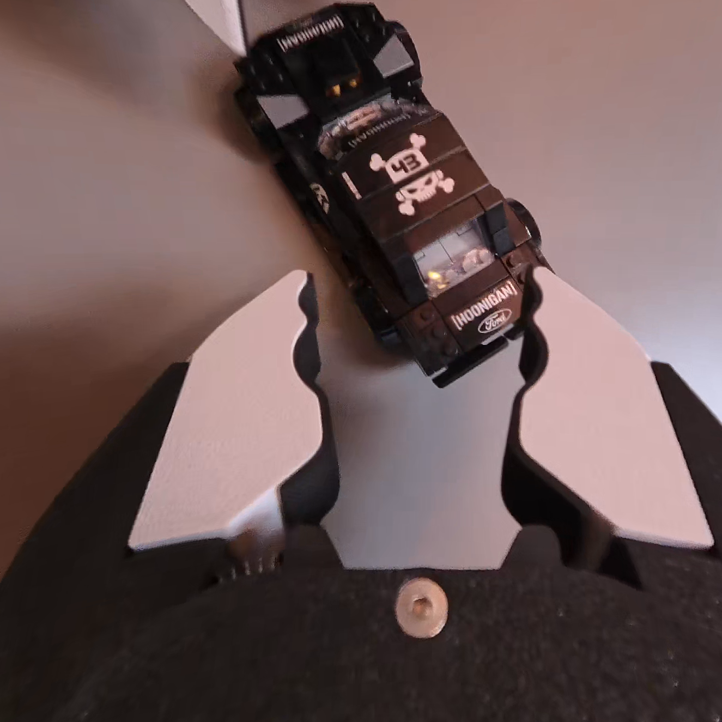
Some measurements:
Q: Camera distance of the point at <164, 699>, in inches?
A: Roughly 2.0 inches
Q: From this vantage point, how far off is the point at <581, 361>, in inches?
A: Roughly 3.4 inches
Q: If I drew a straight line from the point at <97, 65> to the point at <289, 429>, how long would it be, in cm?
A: Roughly 21.5 centimetres
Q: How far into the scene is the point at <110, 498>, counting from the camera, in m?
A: Roughly 0.075 metres
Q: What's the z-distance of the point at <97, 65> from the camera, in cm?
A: Roughly 19.9 centimetres
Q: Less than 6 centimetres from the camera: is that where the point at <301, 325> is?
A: No
